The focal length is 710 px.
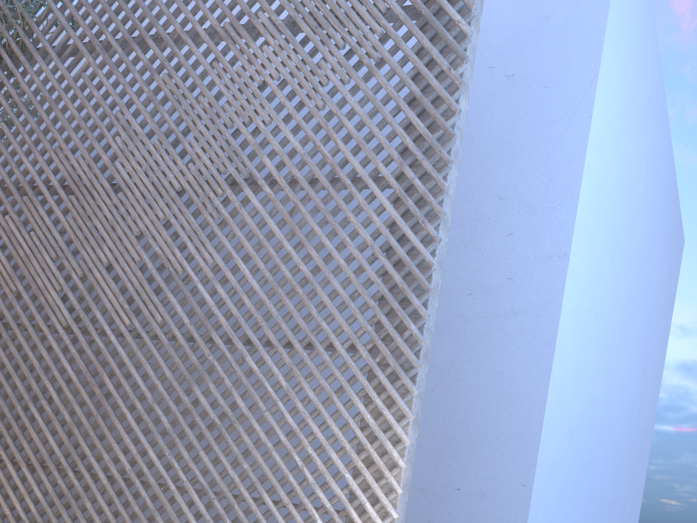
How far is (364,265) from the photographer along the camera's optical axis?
346cm

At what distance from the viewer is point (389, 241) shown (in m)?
3.46

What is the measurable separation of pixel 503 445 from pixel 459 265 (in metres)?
1.11

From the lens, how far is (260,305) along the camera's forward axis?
3.68 meters

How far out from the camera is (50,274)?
419 centimetres

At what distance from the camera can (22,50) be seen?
16.0ft

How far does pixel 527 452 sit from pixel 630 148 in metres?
2.51

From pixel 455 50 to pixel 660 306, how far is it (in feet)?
16.1

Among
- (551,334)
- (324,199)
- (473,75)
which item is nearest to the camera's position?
(324,199)

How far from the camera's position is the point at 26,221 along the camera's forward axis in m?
4.47

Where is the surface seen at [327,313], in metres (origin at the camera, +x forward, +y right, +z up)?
(4.76, -0.14, -0.32)

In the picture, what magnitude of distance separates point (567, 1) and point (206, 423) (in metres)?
3.28

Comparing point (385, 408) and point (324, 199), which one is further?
point (324, 199)

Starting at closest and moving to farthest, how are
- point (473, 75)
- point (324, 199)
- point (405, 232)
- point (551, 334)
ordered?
point (405, 232) → point (324, 199) → point (551, 334) → point (473, 75)

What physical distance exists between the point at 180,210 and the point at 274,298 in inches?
46.5

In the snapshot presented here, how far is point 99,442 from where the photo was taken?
3709 millimetres

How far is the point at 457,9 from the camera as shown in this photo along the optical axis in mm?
3809

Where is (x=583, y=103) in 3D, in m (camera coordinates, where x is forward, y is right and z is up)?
(4.42, 1.29, 0.80)

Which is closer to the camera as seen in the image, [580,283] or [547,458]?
[547,458]

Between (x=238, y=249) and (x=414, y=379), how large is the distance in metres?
1.16

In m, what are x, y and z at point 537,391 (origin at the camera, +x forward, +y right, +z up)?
(3.90, 1.04, -0.67)

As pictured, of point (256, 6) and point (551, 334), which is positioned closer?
point (551, 334)

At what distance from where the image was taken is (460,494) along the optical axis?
12.7ft
